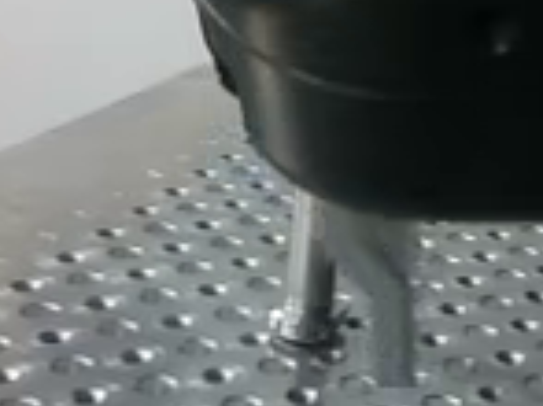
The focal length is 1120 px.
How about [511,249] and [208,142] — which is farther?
[208,142]

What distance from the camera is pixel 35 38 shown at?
1399 millimetres

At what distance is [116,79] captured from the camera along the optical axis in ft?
4.510

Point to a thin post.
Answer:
(308, 260)

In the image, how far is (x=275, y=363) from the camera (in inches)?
10.45

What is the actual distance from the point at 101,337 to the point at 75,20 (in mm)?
1137

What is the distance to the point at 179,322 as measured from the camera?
28.5 centimetres

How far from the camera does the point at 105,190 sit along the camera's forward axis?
36.2 cm

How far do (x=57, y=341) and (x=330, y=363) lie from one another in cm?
6.3

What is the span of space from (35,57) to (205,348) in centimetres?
117.9

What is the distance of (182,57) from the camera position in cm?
133.1

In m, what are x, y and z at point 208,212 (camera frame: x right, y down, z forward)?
(-0.019, 0.003, 0.350)

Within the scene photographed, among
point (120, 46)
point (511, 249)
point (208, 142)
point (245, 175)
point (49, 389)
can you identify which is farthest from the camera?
point (120, 46)

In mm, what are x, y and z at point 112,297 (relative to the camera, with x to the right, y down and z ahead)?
(-39, 24, 292)

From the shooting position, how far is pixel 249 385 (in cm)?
25.5

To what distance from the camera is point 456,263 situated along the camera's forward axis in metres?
0.326

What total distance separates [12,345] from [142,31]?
3.610ft
